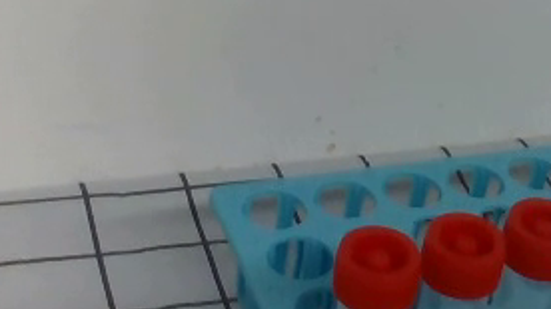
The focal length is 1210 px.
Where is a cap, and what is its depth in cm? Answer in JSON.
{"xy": [380, 262], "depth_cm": 43.2}
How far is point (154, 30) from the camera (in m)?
0.59
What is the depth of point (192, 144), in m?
0.64
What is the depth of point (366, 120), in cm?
66.4
